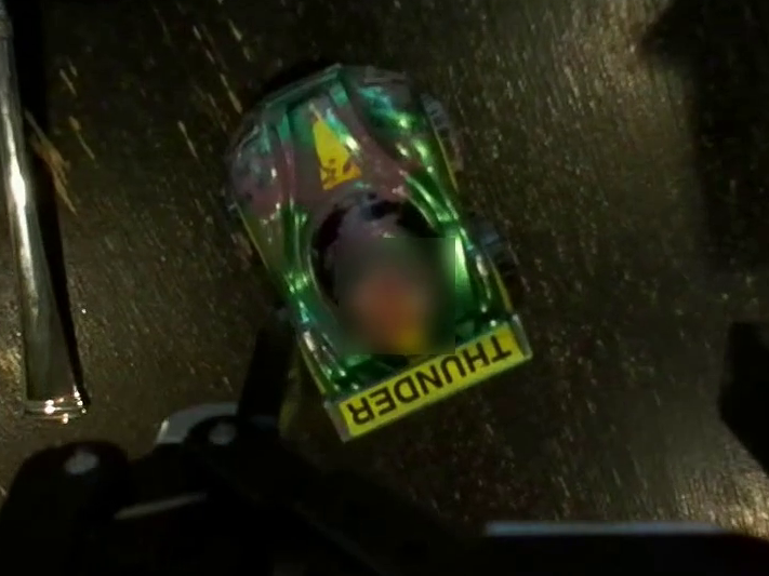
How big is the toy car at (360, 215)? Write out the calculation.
True size ≈ 8.4 cm
Edges: (299, 81), (444, 396)
Size in pixels = √((444 - 299)² + (396 - 81)²) = 347 px
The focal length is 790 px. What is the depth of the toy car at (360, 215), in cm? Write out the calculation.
Depth = focal length · true size / size in pixels = 790 · 8.4 / 347 = 19.1 cm
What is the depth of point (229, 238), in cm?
22.0
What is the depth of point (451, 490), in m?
0.256
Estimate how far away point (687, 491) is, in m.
0.267
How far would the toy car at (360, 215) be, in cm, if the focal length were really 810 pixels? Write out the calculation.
Depth = focal length · true size / size in pixels = 810 · 8.4 / 347 = 19.6 cm
